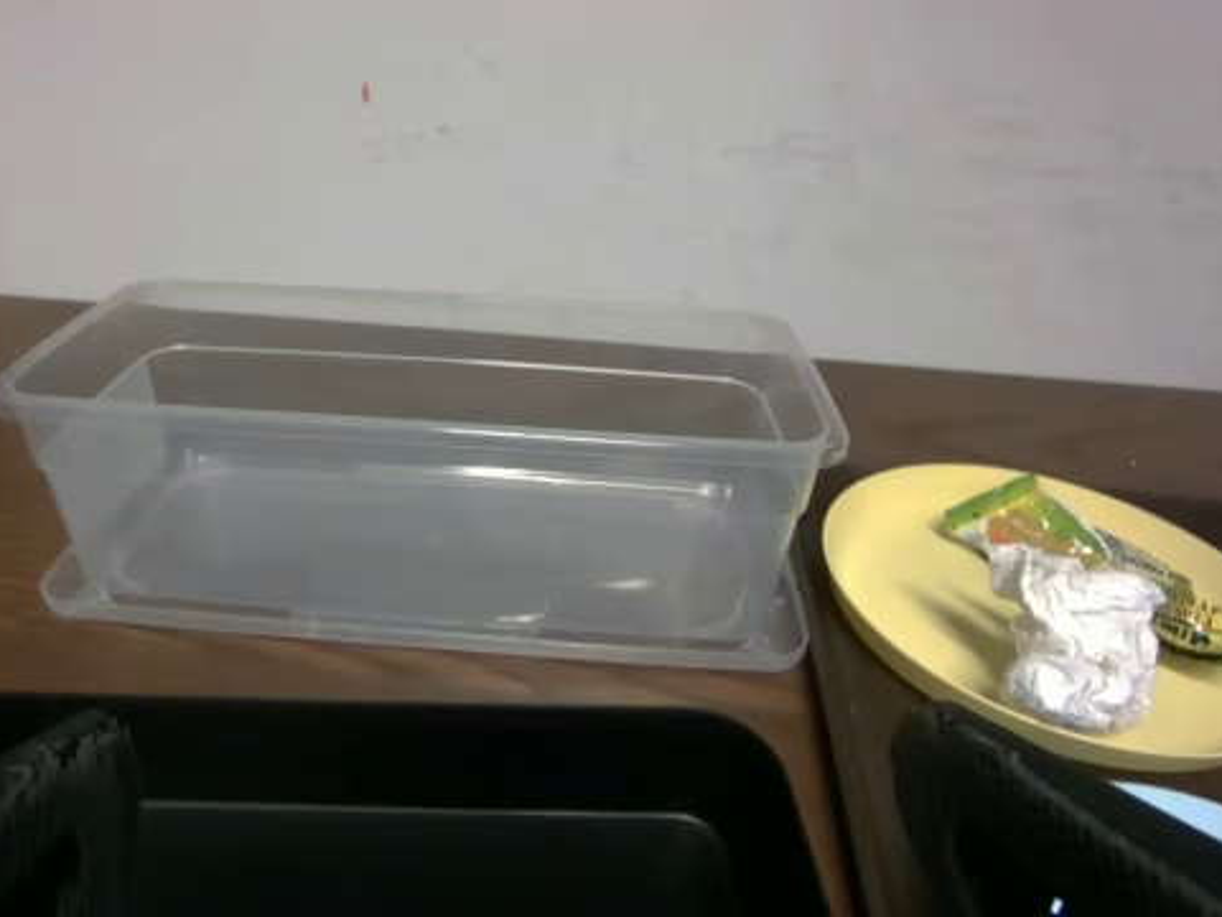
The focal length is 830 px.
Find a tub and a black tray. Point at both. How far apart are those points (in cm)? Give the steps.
Tub: pixel (428, 459), depth ≈ 31.0 cm
Black tray: pixel (451, 762), depth ≈ 26.7 cm
Gap across the image ≈ 9.8 cm
Depth gap = 31.0 − 26.7 = 4.3 cm
Straight-line distance = √(gap across the image² + depth gap²) = √(9.8² + 4.3²) = 10.7 cm
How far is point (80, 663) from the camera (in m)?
0.328
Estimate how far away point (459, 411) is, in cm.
42.3
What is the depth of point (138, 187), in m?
0.606
